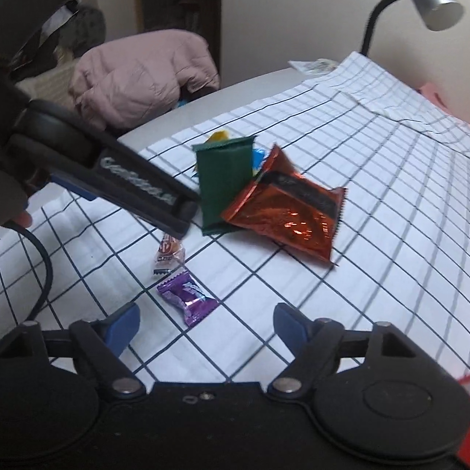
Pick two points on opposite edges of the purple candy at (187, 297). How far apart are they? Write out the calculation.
True span ≈ 4.2 cm
Edge pixels: (170, 278), (205, 317)
Apparent span = sqrt((205 - 170)^2 + (317 - 278)^2) = 52 px
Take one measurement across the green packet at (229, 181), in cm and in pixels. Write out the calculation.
True span ≈ 4.6 cm
Edge pixels: (199, 185), (251, 179)
Apparent span = sqrt((251 - 199)^2 + (185 - 179)^2) = 52 px
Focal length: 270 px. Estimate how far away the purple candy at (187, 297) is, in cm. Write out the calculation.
Depth = focal length * true span / apparent span = 270 * 4.2 / 52 = 21.8 cm
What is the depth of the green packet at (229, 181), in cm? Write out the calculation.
Depth = focal length * true span / apparent span = 270 * 4.6 / 52 = 23.9 cm
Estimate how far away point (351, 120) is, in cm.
41.1
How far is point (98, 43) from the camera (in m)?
1.36
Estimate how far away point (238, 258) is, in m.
0.24
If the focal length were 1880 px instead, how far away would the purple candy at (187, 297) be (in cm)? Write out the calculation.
Depth = focal length * true span / apparent span = 1880 * 4.2 / 52 = 151.8 cm
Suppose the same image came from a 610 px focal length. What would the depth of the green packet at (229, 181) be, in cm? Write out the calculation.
Depth = focal length * true span / apparent span = 610 * 4.6 / 52 = 54.0 cm
